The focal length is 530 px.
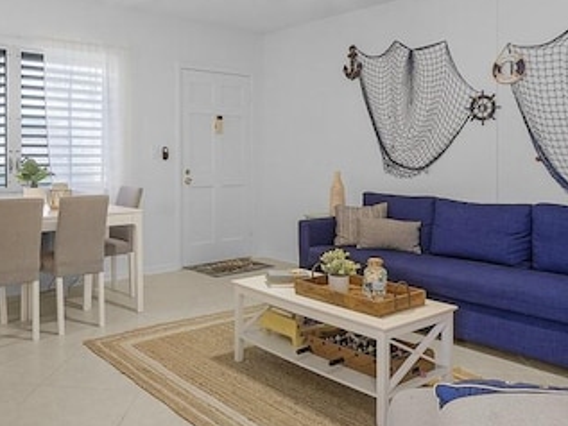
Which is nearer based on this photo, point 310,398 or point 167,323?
point 310,398

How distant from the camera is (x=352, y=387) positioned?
259cm

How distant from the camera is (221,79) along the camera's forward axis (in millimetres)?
5742

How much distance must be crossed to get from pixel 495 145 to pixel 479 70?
62 cm

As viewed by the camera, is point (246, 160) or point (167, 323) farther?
point (246, 160)

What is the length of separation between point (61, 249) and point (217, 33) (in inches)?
126

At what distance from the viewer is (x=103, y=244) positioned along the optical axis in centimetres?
364

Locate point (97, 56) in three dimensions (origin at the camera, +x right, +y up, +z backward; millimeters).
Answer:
(-1725, 1448, -4659)

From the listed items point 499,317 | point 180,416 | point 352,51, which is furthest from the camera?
point 352,51

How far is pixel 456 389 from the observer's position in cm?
117

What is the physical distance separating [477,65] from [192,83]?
108 inches

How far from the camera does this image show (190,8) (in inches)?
193

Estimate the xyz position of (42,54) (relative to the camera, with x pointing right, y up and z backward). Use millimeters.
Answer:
(-2122, 1388, -4365)

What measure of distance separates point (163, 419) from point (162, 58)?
3.75 m

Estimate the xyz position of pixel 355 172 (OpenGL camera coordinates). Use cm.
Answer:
(67, 41, -529)

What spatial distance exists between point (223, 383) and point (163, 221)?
280cm

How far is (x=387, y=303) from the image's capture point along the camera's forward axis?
255 cm

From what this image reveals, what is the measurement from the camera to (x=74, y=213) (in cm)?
342

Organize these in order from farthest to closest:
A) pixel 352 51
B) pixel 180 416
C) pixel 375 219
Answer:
pixel 352 51, pixel 375 219, pixel 180 416

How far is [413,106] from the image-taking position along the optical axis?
4.80 meters

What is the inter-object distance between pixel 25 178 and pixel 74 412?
5.90 ft

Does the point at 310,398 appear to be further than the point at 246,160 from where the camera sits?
No

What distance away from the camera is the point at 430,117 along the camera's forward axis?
471cm
